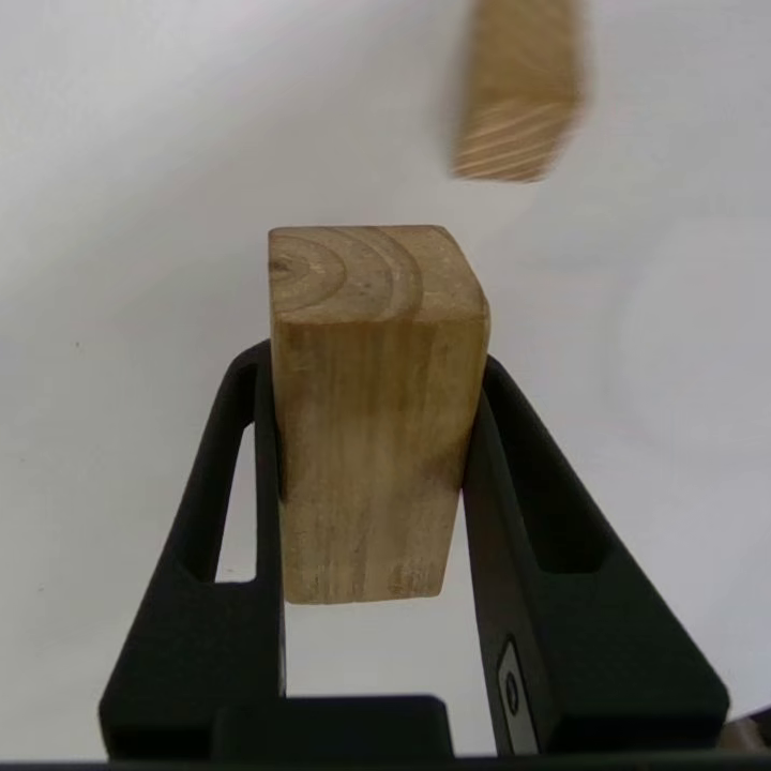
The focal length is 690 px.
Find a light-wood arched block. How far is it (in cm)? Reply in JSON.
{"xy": [373, 395], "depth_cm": 9.6}
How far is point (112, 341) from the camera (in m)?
0.21
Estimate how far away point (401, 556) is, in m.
0.12
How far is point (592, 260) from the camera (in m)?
0.20
